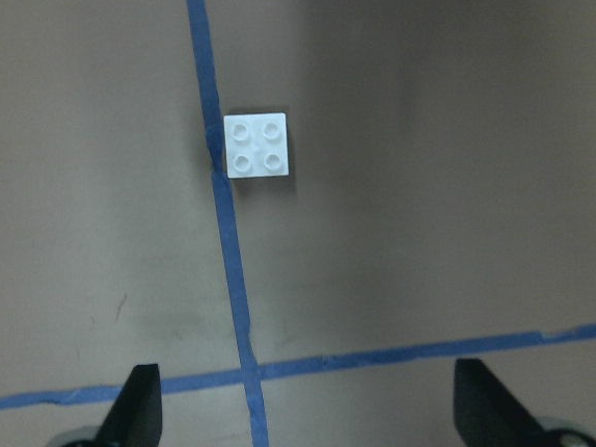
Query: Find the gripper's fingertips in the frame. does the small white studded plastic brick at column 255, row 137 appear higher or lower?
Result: The small white studded plastic brick at column 255, row 137 is higher in the frame.
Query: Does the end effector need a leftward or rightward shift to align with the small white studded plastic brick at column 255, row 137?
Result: Easy: left.
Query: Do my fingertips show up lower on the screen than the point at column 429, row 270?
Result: Yes.
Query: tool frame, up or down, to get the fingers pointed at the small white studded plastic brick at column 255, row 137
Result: The gripper should go up.
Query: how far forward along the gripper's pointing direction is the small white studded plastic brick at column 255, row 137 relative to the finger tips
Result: 10.0 centimeters along the approach axis.
